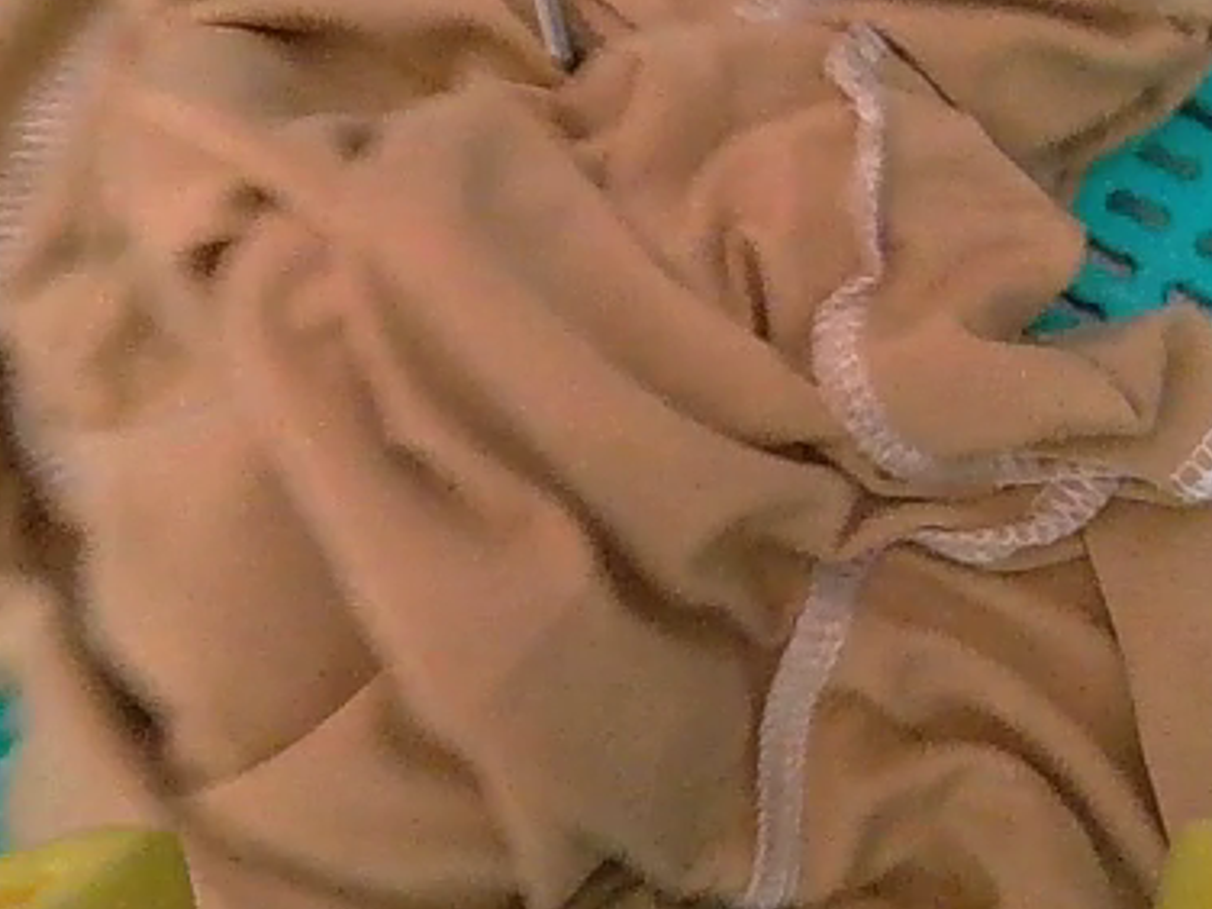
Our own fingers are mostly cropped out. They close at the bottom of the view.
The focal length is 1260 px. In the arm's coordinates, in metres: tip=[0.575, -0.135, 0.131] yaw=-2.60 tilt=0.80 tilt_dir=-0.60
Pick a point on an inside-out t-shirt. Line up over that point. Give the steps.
Inside-out t-shirt: pixel (559, 388)
Where the gripper would land: (923, 820)
Offset right in the image ≈ -0.029 m
Offset up in the image ≈ 0.050 m
Image right, in the arm's axes = (cos(yaw), sin(yaw)) = (cos(-2.60), sin(-2.60)) = (-0.857, -0.516)
Image up, in the arm's axes = (-sin(yaw), cos(yaw)) = (0.516, -0.857)
Move = offset right * image right + offset up * image up = -0.029 * (-0.857, -0.516) + 0.050 * (0.516, -0.857) = (0.051, -0.028) m
Goal = tip + move = (0.575, -0.135) + (0.051, -0.028) = (0.626, -0.163) m
Distance to move = sqrt(0.051^2 + (-0.028)^2) = 0.058 m
Lined up to begin with (within 0.02 m)? 0.058 >= 0.02, so no
